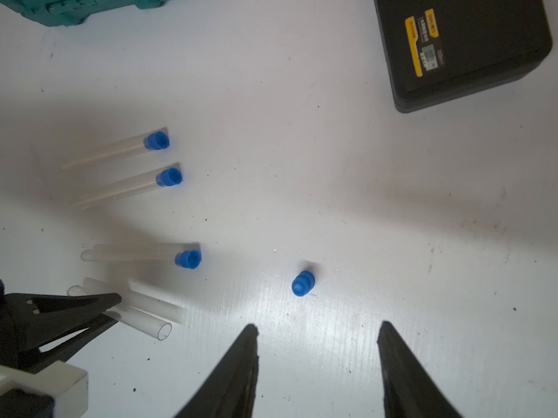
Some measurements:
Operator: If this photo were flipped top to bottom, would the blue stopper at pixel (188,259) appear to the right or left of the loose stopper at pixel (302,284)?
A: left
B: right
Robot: A
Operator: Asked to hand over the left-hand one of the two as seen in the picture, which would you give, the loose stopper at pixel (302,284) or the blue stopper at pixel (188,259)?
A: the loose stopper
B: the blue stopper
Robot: B
